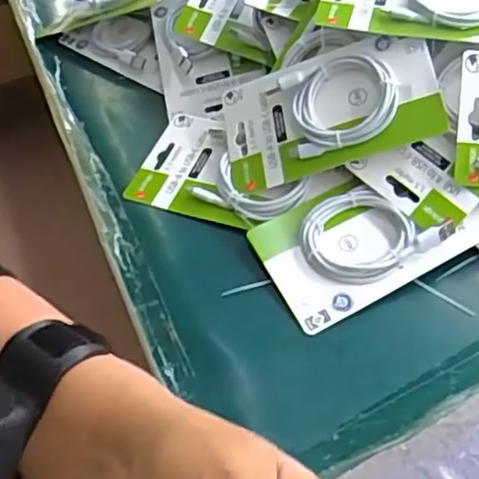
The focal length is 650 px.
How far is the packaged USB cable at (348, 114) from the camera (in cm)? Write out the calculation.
Opposite edges: (226, 143), (435, 74)
Real size: about 17.6 cm
Size in the image = sqrt((435 - 226)^2 + (143 - 74)^2) = 220 px
Distance from the camera = focal length * real size / size in the image = 650 * 17.6 / 220 = 52.0 cm
